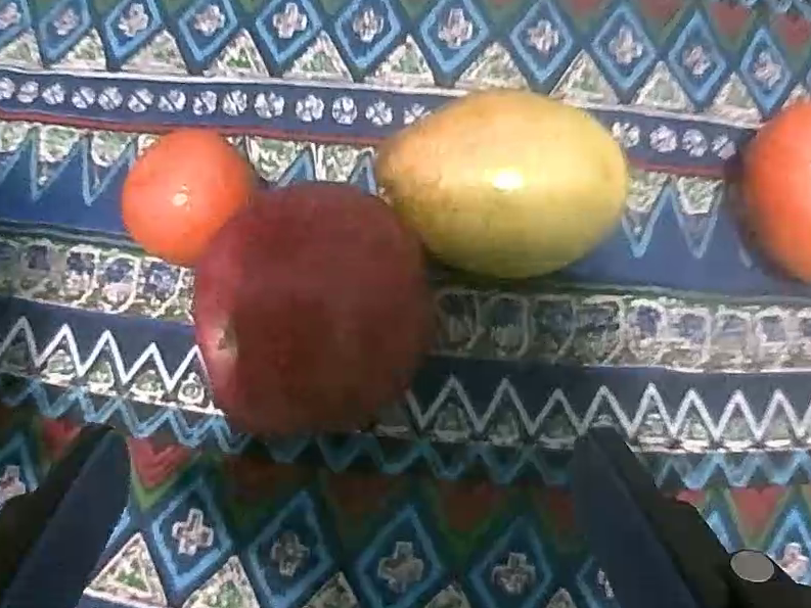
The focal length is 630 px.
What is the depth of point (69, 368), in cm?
21.6
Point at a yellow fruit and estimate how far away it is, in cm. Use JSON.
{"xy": [505, 181], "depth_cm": 17.1}
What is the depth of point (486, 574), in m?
0.182
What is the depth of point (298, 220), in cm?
16.6
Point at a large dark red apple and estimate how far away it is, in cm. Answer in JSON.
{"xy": [312, 283], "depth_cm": 15.8}
